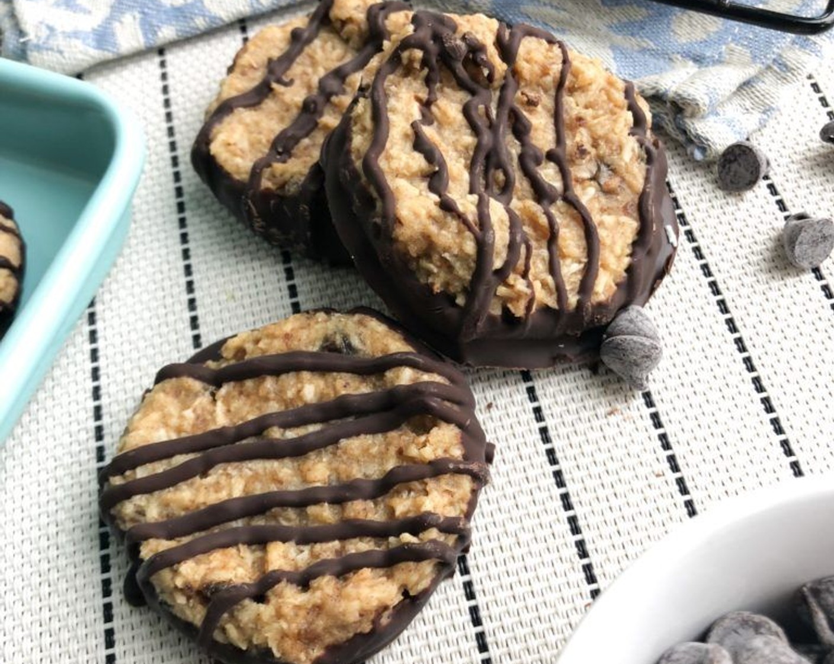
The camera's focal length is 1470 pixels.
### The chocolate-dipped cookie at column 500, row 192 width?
I'd put it at 0.060 metres.

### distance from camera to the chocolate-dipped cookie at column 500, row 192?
Somewhere near 0.254 metres.

